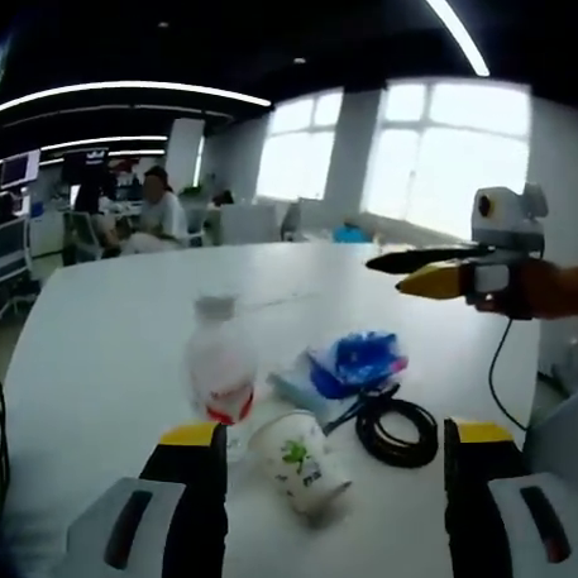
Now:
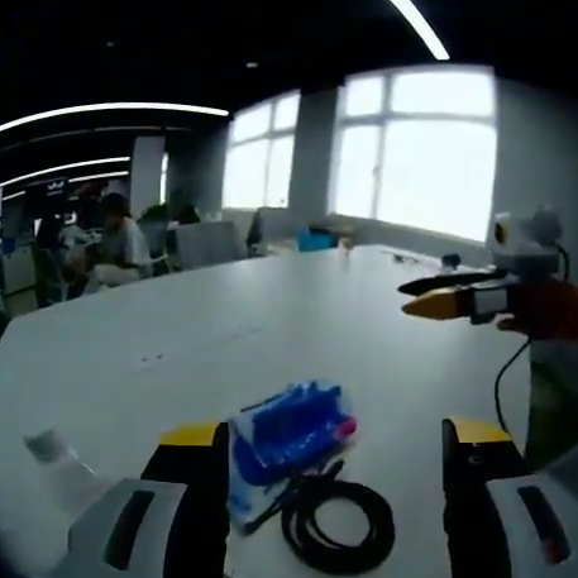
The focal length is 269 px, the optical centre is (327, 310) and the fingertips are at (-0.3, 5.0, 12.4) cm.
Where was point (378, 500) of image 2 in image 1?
[426, 414]
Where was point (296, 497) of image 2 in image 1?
[363, 409]
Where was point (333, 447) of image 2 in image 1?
[387, 378]
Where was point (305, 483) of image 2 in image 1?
[369, 400]
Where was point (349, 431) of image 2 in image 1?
[401, 367]
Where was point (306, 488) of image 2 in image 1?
[370, 403]
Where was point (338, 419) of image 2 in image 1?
[392, 357]
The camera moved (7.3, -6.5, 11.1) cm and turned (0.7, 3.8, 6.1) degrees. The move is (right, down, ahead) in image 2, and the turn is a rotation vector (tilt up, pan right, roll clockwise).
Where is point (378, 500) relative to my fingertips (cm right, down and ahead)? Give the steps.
Match in image 1: (426, 414)
Lens distortion: too large to triangulate
Depth by eye ≈ 22.4 cm
Right of the camera ≈ 5.3 cm
Down from the camera ≈ 19.7 cm
Offset = (right, down, depth) - fingertips = (5.3, 19.7, 22.4) - (-0.3, 5.0, 12.4) = (5.6, 14.7, 10.0) cm
Between the fingers? no
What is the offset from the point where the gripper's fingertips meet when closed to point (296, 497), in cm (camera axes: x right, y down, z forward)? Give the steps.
Match in image 1: (363, 409)
Lens distortion: too large to triangulate
Depth by eye ≈ 22.4 cm
Right of the camera ≈ -3.2 cm
Down from the camera ≈ 19.1 cm
Offset = (right, down, depth) - fingertips = (-3.2, 19.1, 22.4) - (-0.3, 5.0, 12.4) = (-2.9, 14.1, 10.0) cm
Between the fingers? no
